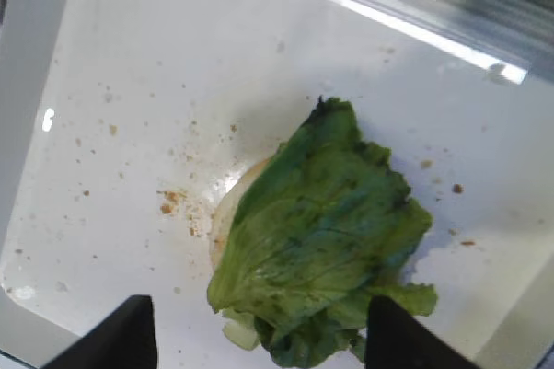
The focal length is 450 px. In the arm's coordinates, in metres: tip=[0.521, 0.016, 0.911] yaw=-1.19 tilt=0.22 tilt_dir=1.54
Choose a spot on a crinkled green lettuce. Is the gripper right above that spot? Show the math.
Crinkled green lettuce: pixel (328, 225)
Where the gripper would land: (286, 261)
Error right in the image ≈ 0.014 m
Error up in the image ≈ 0.013 m
Image right, in the arm's axes = (cos(yaw), sin(yaw)) = (cos(-1.19), sin(-1.19)) = (0.372, -0.928)
Image up, in the arm's axes = (-sin(yaw), cos(yaw)) = (0.928, 0.372)
Move = error right × image right + error up × image up = 0.014 × (0.372, -0.928) + 0.013 × (0.928, 0.372) = (0.017, -0.008) m
New position = tip + move = (0.521, 0.016) + (0.017, -0.008) = (0.538, 0.008) m
Length of the move = √(0.017² + (-0.008)²) = 0.019 m
Lined up (within 0.02 m)? 0.019 < 0.02, so yes
